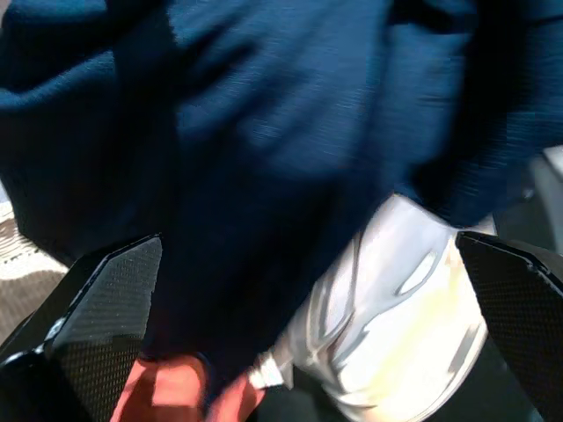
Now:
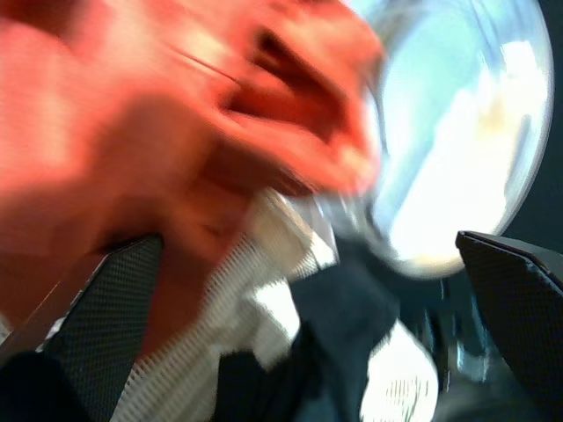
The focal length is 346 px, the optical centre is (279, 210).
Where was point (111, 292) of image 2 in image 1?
on the gripper
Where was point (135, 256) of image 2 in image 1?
on the gripper
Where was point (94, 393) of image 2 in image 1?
on the gripper
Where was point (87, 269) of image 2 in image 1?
on the gripper
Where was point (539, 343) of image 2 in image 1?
on the gripper
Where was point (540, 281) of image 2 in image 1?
on the gripper
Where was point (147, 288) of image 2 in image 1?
on the gripper
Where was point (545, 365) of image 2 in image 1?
on the gripper
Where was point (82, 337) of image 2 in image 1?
on the gripper
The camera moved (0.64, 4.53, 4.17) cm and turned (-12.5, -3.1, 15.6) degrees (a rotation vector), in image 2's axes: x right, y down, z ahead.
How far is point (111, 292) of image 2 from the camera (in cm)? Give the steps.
In image 1: it moves with the camera, so can't triangulate
Estimated depth ~ 7.4 cm
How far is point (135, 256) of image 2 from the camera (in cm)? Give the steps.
In image 1: it moves with the camera, so can't triangulate
Estimated depth ~ 8.6 cm
